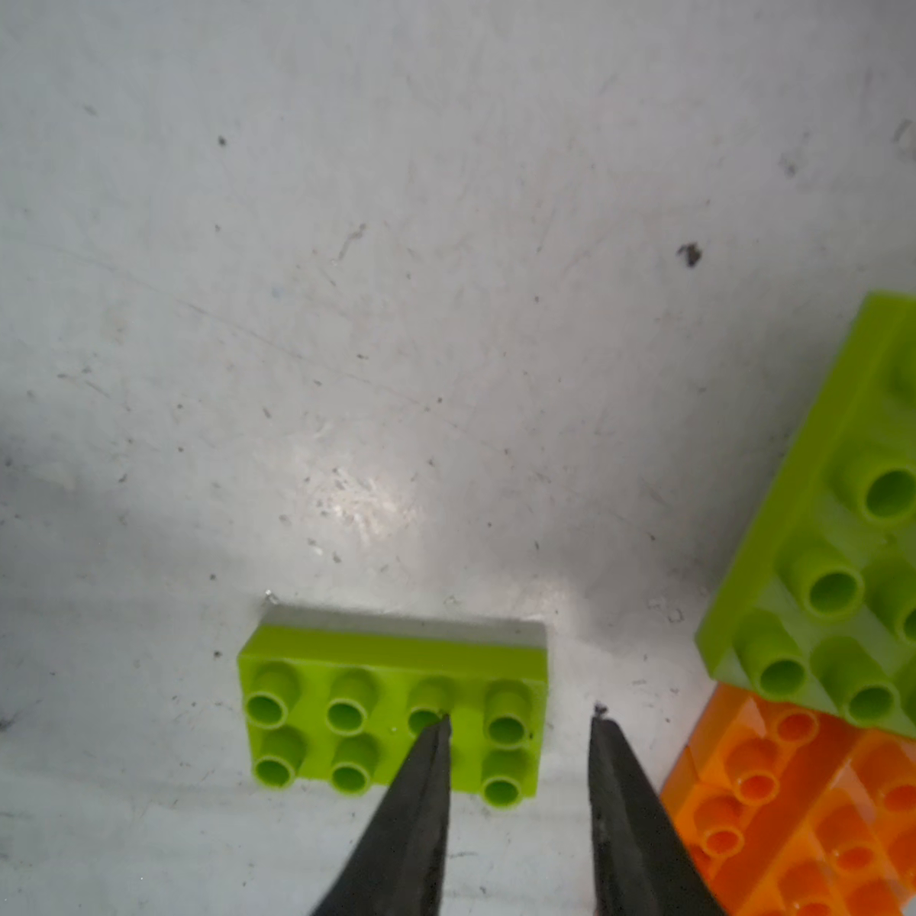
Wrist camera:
Q: Sideways, where's the lime-green lego brick near [343, 695] compared to the fingertips (meters)? Count right as positive.
A: -0.037
Q: How far must you still advance to be level with the lime-green lego brick near [343, 695] (meters)?
A: 0.009
Q: In the left-right direction, how far is the green brick near [868, 618] from the fingers (meters)? Positive means right.
A: 0.057
Q: To have my jaws aim straight at the green brick near [868, 618], which way in my camera view: up or down?
A: up
Q: Homework: in the wrist camera image, how far above or below the gripper axis is the lime-green lego brick near [343, 695] (meters)? Positive means up.
A: 0.003
